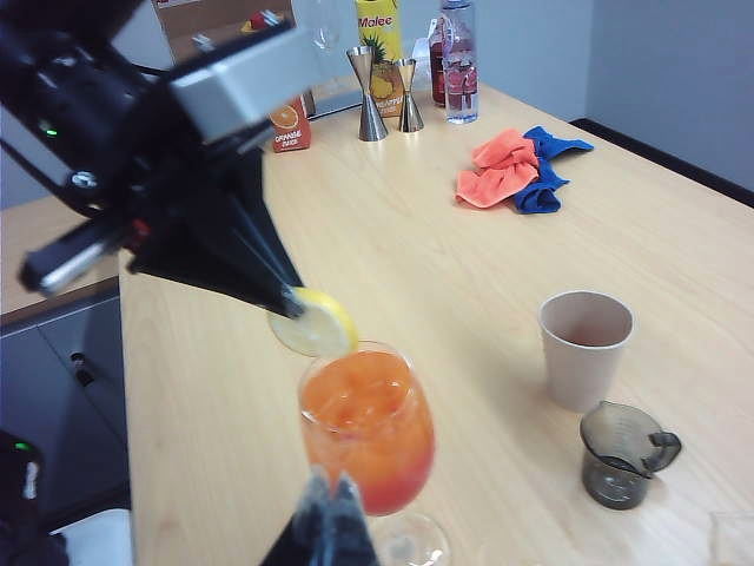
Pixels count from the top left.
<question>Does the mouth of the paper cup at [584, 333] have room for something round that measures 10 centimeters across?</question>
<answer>No.</answer>
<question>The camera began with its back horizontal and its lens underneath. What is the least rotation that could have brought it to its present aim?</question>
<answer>Roughly 52 deg.</answer>
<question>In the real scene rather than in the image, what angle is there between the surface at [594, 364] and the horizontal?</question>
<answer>Roughly 82 deg.</answer>
